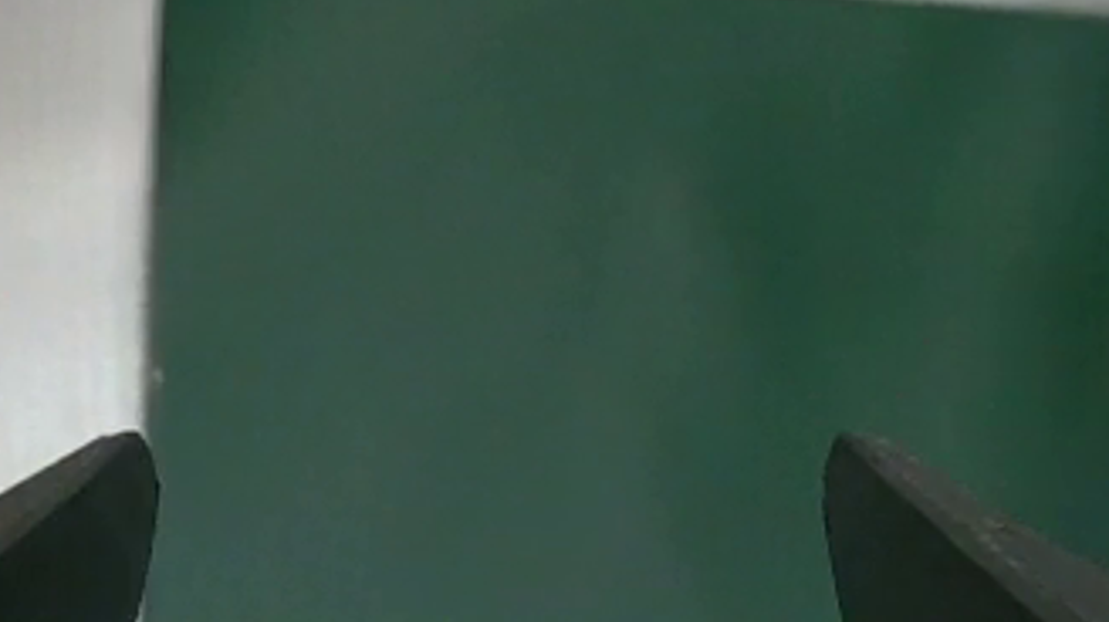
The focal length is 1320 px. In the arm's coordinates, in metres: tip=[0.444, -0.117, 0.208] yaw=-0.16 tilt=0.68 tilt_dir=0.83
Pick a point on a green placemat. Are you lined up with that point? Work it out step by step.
Green placemat: at (539, 265)
Going straight down, the gripper lands at: (153, 163)
Error right in the picture ≈ 0.101 m
Error up in the picture ≈ -0.037 m
Picture right, in the arm's axes = (cos(yaw), sin(yaw)) = (cos(-0.16), sin(-0.16)) = (0.987, -0.159)
Picture up, in the arm's axes = (-sin(yaw), cos(yaw)) = (0.159, 0.987)
Move = error right * picture right + error up * picture up = 0.101 * (0.987, -0.159) + (-0.037) * (0.159, 0.987) = (0.094, -0.053) m
Target = tip + move = (0.444, -0.117) + (0.094, -0.053) = (0.538, -0.170) m
Length of the move = sqrt(0.094^2 + (-0.053)^2) = 0.108 m
Lined up (within 0.02 m)? 0.108 >= 0.02, so no
